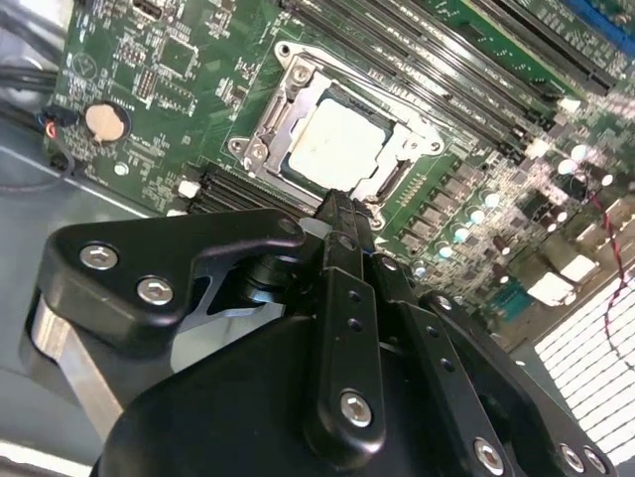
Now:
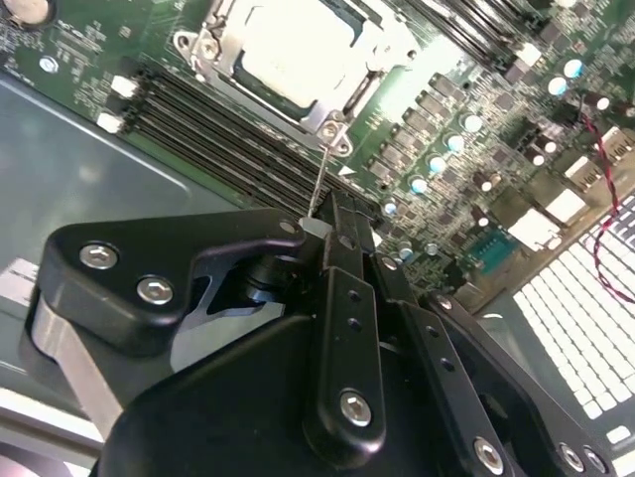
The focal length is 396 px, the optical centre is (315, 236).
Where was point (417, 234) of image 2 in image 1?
[444, 288]
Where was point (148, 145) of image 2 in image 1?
hidden
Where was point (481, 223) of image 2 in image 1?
[502, 280]
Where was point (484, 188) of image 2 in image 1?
[504, 252]
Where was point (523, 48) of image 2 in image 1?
[533, 141]
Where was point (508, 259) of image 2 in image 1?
[528, 310]
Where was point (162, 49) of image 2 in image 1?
[218, 152]
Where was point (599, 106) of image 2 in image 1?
[604, 183]
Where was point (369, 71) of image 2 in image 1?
[399, 161]
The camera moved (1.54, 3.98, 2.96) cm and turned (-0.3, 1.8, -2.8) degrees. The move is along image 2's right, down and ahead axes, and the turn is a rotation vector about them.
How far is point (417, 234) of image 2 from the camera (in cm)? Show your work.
Match in image 1: (444, 288)
Lens distortion: small
With the camera's turn undone = (444, 288) rotated by (0.3, -1.8, 2.8) degrees = (428, 291)
Disparity in y = 291 - 234 = 57 px
Pixels from centre = 291 - 236 = 55 px
Depth = (focal length · move down - pixels from centre · move ahead) / disparity = (396 · 3.98 - 55 · 2.96) / 57 = (1576.08 - 162.8) / 57 = 1413.28 / 57 = 24.8 cm
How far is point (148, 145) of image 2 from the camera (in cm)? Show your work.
Match in image 1: hidden, so can't triangulate
Depth by eye ≈ 21.4 cm
